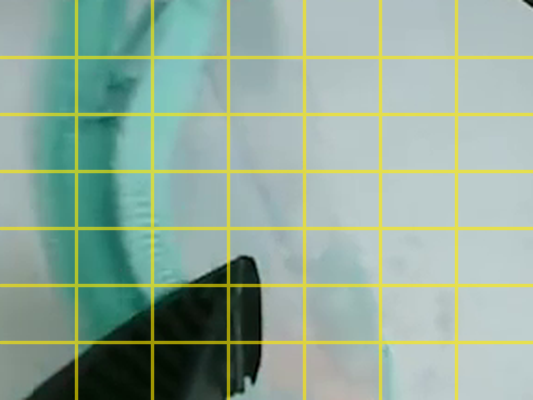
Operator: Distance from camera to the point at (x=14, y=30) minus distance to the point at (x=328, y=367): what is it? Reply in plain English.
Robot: Around 88mm deeper.
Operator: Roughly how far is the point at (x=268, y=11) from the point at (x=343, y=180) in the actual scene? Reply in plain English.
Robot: I get 132mm.
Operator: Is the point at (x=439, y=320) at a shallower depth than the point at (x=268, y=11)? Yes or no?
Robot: yes
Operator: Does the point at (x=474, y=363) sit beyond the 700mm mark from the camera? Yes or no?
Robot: no
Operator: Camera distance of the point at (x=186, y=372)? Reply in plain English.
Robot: It's 108mm away.
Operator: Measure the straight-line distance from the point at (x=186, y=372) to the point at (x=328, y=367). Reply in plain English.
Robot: Best guess: 227mm.
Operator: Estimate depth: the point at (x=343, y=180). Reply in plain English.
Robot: It's 406mm away.
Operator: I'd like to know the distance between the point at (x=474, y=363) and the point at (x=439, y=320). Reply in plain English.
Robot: Approximately 23mm.
